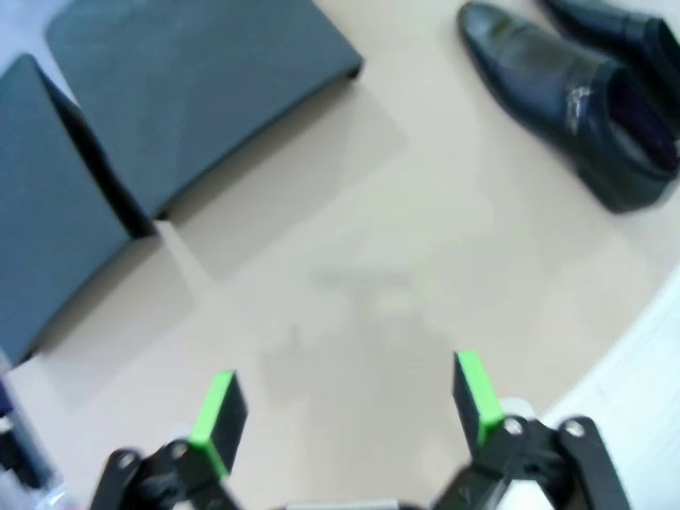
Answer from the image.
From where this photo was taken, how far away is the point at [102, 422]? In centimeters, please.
32.5 cm

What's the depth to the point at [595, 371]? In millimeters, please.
303 mm

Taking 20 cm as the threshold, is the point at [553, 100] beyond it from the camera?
yes

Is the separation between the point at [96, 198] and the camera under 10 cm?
no

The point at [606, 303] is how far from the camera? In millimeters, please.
311 mm

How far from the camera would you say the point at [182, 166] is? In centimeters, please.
27.4 cm

